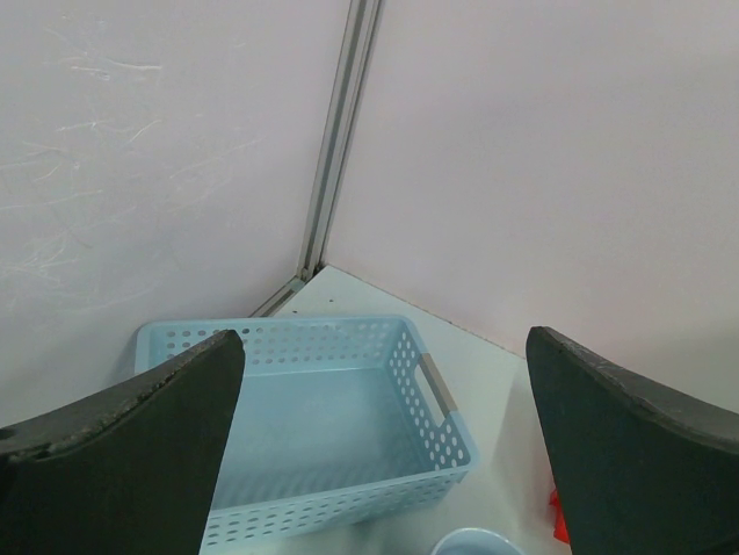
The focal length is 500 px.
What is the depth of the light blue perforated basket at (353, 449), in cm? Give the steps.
Actual size: about 22.1 cm
Edge pixels: (286, 319), (331, 525)
Size in the image = sqrt((331 - 286)^2 + (525 - 319)^2) = 211 px
Distance from the camera = focal length * actual size / size in the image = 500 * 22.1 / 211 = 52.4 cm
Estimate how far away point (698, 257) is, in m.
0.60
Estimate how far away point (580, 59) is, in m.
0.56
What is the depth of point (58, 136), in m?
0.32
